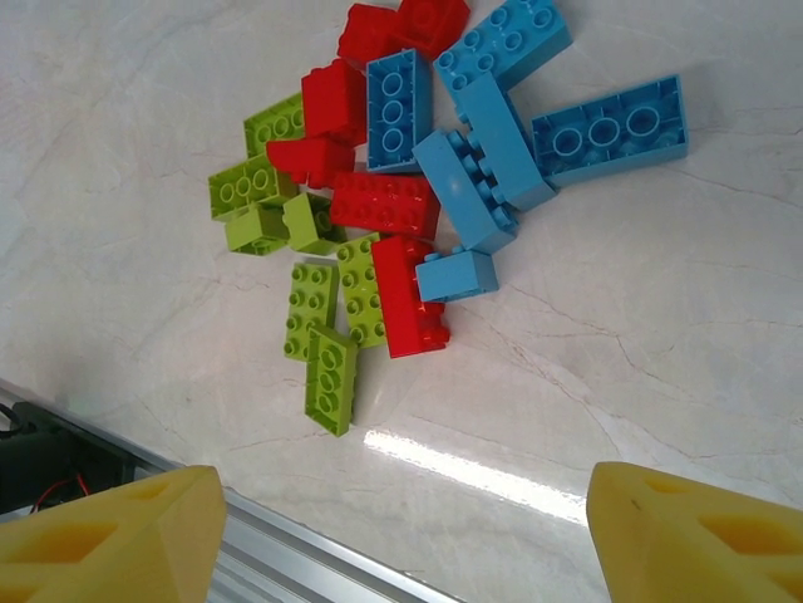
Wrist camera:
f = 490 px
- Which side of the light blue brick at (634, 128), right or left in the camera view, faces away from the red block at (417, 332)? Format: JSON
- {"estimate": "right"}
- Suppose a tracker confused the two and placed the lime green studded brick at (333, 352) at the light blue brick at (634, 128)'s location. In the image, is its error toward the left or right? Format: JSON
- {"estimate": "right"}
